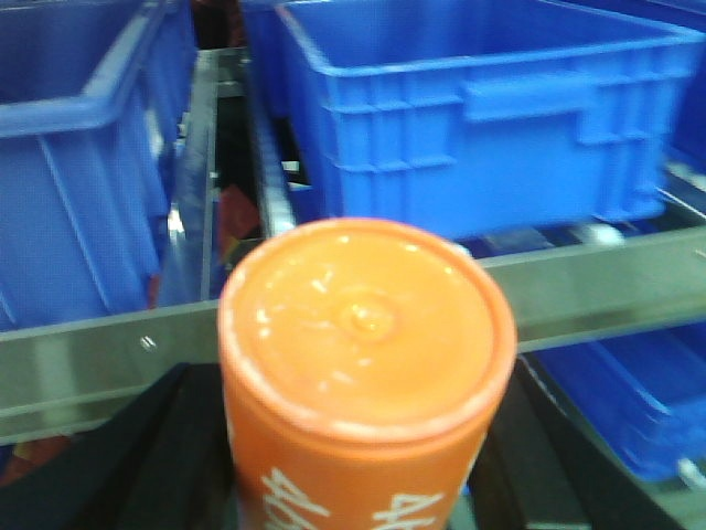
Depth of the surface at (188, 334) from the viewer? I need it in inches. Around 16 inches
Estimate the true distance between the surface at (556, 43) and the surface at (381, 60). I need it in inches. Around 10 inches
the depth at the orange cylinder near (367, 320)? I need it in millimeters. Around 88 millimeters
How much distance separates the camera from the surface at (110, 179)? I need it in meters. Around 0.37 meters
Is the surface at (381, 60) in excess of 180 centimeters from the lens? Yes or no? No
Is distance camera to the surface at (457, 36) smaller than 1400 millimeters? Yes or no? Yes
